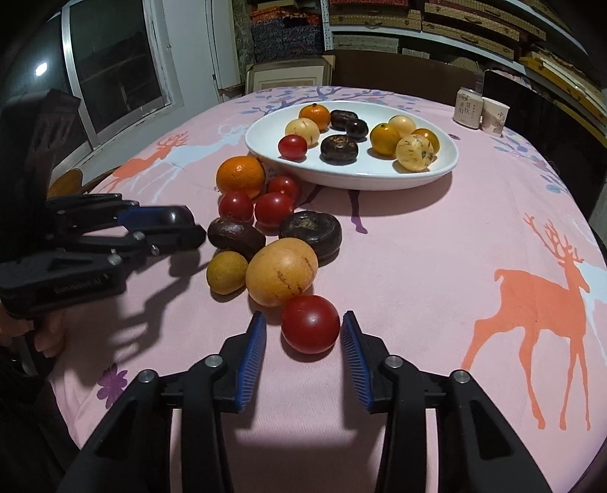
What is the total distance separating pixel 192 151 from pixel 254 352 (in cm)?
34.5

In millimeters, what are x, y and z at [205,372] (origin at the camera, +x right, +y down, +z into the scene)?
(-34, 39, 68)

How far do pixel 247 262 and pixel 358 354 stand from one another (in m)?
0.097

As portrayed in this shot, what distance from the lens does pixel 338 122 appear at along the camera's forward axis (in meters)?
0.288

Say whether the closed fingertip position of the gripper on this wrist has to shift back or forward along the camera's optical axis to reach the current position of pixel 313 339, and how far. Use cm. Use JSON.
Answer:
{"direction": "back", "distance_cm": 2.4}

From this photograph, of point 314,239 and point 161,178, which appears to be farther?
point 161,178

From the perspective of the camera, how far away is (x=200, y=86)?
109.9 cm

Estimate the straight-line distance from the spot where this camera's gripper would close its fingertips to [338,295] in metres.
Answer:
0.028

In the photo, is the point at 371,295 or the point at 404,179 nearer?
the point at 371,295

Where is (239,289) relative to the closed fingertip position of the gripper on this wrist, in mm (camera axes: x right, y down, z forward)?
(-45, -16, 22)

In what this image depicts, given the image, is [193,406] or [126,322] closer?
[193,406]

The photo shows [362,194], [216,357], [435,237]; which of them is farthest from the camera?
[362,194]

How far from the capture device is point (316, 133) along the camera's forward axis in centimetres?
25.0

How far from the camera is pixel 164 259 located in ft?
0.573

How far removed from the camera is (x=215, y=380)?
0.220 ft

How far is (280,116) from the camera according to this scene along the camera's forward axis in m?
0.299

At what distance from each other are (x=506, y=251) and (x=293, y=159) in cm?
23.5

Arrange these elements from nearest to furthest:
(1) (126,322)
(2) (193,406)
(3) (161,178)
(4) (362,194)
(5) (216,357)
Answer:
(2) (193,406) < (5) (216,357) < (1) (126,322) < (4) (362,194) < (3) (161,178)

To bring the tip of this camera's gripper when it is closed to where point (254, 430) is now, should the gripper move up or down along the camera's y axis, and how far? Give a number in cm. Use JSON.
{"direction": "down", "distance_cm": 5.2}

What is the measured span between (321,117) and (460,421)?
0.331 metres

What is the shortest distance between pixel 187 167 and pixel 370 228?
0.260m

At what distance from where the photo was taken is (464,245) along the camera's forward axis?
16.0cm

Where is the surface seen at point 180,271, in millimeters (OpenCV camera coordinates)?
(-98, 10, 165)

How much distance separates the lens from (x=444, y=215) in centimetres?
18.4

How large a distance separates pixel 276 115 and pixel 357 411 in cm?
35.5

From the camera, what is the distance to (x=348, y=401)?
0.102 m

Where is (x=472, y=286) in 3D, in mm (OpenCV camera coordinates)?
(120, 20, 136)
